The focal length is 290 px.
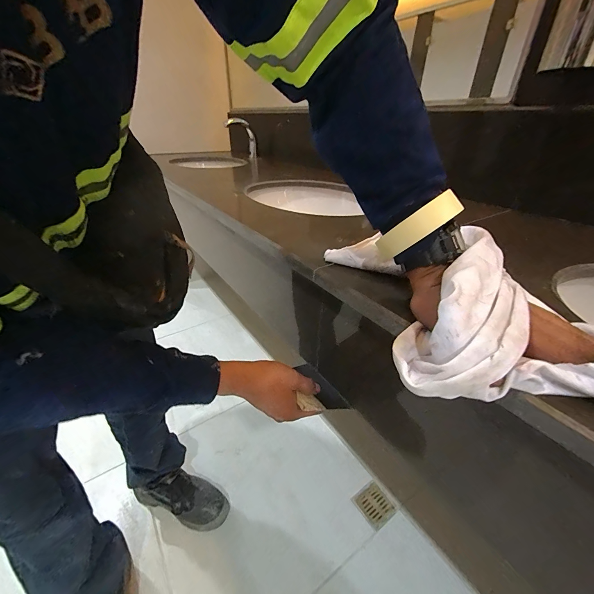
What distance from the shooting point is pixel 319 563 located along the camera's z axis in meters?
0.753

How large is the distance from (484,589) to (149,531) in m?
0.884

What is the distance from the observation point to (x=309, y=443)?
102.7 cm

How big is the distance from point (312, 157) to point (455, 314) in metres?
1.520

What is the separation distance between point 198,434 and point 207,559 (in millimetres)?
372

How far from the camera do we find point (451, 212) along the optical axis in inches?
11.02

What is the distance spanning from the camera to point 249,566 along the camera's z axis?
0.750m

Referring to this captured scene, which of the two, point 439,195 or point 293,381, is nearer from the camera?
point 439,195

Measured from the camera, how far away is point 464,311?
0.707 ft

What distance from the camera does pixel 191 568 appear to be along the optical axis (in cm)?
74.0

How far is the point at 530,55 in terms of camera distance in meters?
0.578

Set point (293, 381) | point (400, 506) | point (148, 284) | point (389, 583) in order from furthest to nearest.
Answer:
point (400, 506), point (389, 583), point (293, 381), point (148, 284)

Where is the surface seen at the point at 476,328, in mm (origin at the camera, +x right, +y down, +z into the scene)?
(134, 23, 216)

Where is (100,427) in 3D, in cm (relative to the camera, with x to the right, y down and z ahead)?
(-69.9, 46.3, 102.6)

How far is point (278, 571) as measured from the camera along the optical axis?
0.744 metres

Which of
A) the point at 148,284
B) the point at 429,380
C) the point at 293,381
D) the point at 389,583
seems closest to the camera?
the point at 429,380

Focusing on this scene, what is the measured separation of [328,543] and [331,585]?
8.4cm

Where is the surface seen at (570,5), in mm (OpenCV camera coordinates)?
(453, -482, 478)

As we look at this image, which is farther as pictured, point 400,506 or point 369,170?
point 400,506

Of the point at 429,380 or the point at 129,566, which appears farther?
the point at 129,566

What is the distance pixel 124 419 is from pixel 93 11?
0.733 metres

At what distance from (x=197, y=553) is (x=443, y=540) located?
2.194 feet

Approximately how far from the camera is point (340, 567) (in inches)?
29.34
